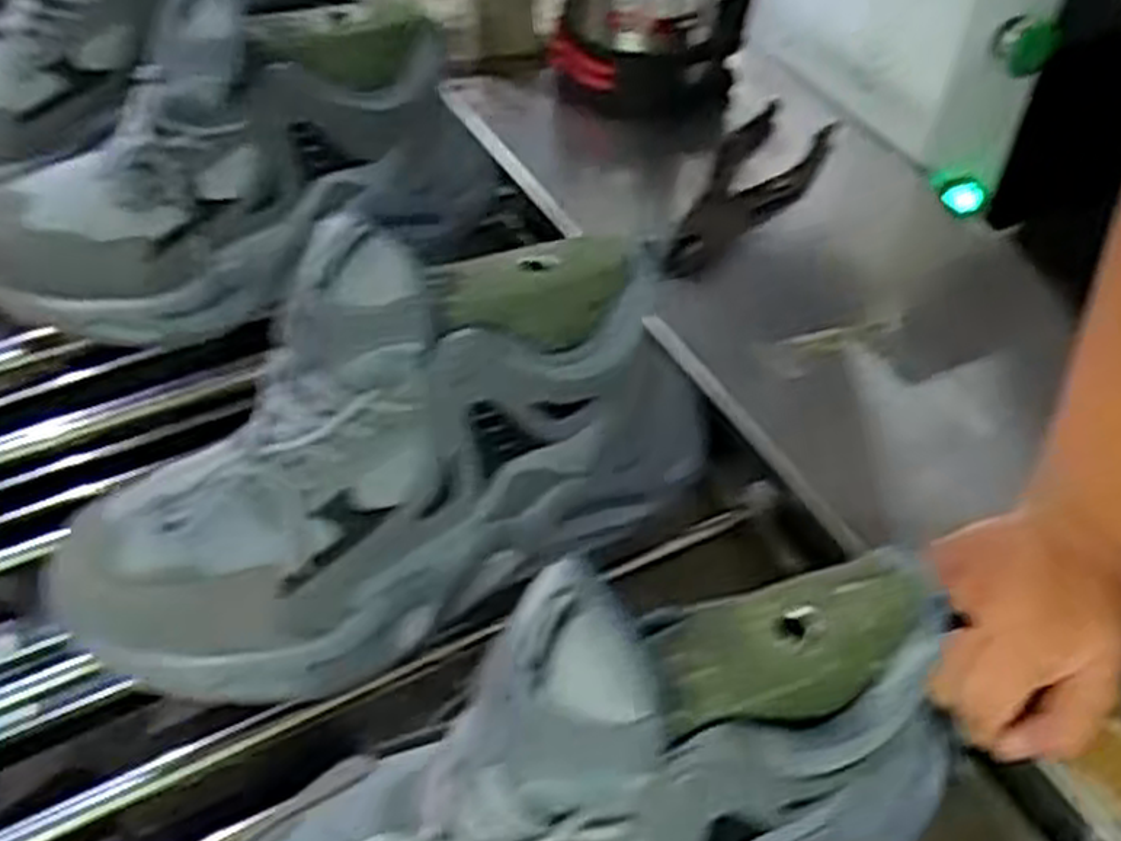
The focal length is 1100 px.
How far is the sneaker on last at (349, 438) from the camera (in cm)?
47.3
